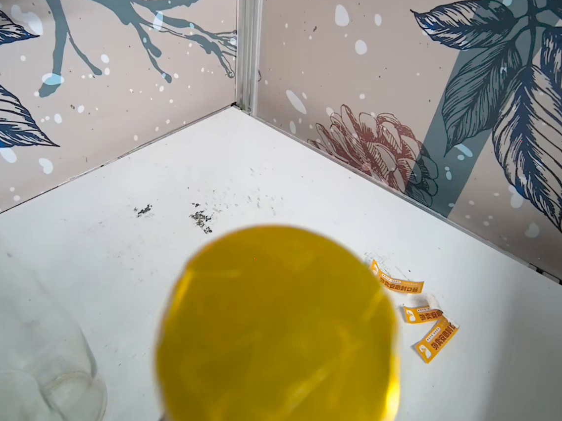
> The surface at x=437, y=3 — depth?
0.467 m
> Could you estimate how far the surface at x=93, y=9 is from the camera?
0.471 m
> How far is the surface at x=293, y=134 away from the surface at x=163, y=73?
0.321 m
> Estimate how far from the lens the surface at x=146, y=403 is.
0.337 m
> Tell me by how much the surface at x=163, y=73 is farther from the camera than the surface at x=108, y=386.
0.279 m
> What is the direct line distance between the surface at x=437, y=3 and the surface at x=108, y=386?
0.607 m
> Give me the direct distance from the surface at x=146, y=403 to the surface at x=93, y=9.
0.509 m
